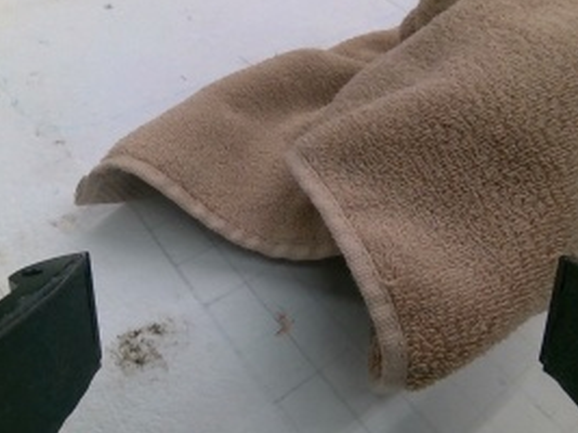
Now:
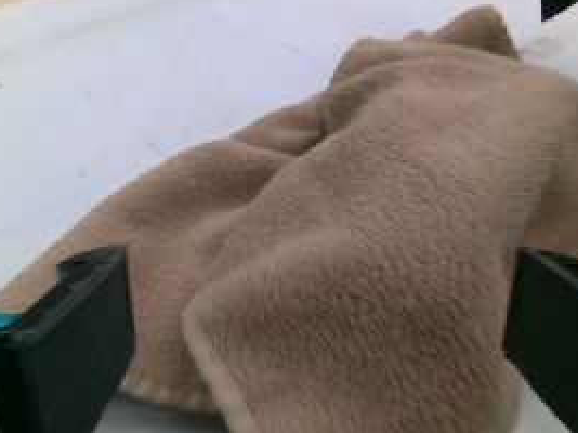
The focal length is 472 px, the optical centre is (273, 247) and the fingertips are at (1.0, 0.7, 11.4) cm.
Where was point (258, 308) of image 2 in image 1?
[357, 136]
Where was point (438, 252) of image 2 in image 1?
[528, 88]
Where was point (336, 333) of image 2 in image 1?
[426, 158]
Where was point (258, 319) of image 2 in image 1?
[356, 146]
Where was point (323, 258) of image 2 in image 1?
[419, 96]
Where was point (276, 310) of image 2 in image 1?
[372, 138]
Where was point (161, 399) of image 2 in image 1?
[252, 244]
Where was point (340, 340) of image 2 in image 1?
[430, 165]
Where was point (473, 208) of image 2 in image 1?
[564, 55]
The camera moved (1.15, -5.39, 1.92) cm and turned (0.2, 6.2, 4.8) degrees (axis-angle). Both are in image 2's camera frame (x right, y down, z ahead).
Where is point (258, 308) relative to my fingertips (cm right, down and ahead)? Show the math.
Match in image 1: (357, 136)
Lens distortion: small
With the camera's turn undone = (357, 136) rotated by (-0.2, -6.2, -4.8) degrees = (296, 135)
Shift in y = 135 - 308 = -173 px
Pixels from centre = 135 - 247 = -112 px
Depth = (focal length × move down - pixels from centre × move ahead) / shift = (472 × (-5.39) - (-112) × 1.92) / (-173) = (-2544.08 - (-215.04)) / (-173) = -2329.04 / (-173) = 13.5 cm
Right of the camera = (x - centre x) × depth / focal length = (258 - 273) × 13.5 / 472 = -0.4 cm
Down from the camera = (y - centre y) × depth / focal length = (308 - 247) × 13.5 / 472 = 1.7 cm
From the fingertips = (right, down, depth) - fingertips = (-0.4, 1.7, 13.5) - (1.0, 0.7, 11.4) = (-1.4, 1.0, 2.1) cm
Between the fingers? no
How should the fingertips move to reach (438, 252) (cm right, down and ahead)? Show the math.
Match in image 1: (528, 88)
Lens distortion: small
With the camera's turn undone = (528, 88) rotated by (-0.2, -6.2, -4.8) degrees = (452, 80)
Shift in y = 80 - 252 = -172 px
Pixels from centre = 80 - 247 = -167 px
Depth = (focal length × move down - pixels from centre × move ahead) / shift = (472 × (-5.39) - (-167) × 1.92) / (-172) = (-2544.08 - (-320.64)) / (-172) = -2223.44 / (-172) = 12.9 cm
Right of the camera = (x - centre x) × depth / focal length = (438 - 273) × 12.9 / 472 = 4.5 cm
Down from the camera = (y - centre y) × depth / focal length = (252 - 247) × 12.9 / 472 = 0.1 cm
From the fingertips = (right, down, depth) - fingertips = (4.5, 0.1, 12.9) - (1.0, 0.7, 11.4) = (3.5, -0.6, 1.5) cm
Between the fingers? no
